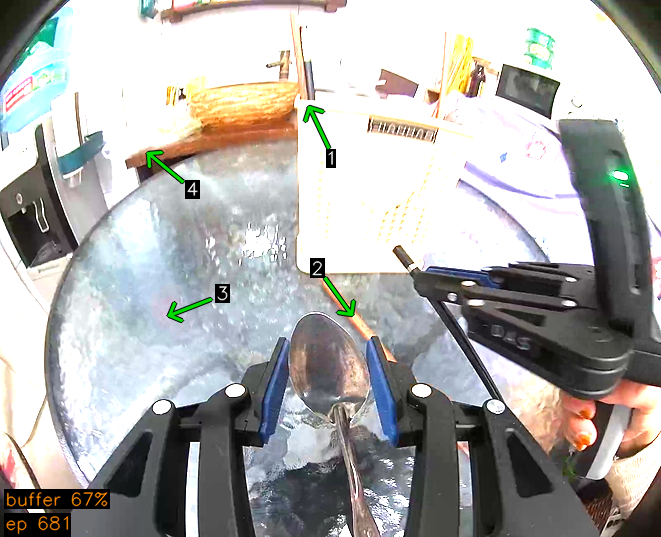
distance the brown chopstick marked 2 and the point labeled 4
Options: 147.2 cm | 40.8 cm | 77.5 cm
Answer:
77.5 cm
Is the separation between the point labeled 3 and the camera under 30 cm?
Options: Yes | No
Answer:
Yes
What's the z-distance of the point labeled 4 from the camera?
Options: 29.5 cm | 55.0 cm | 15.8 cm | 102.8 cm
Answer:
55.0 cm
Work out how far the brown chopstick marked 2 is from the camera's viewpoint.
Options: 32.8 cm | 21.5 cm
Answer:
21.5 cm
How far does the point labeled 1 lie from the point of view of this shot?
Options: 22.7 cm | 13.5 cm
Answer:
13.5 cm
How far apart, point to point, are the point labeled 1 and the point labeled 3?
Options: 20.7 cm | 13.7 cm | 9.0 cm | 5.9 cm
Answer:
20.7 cm
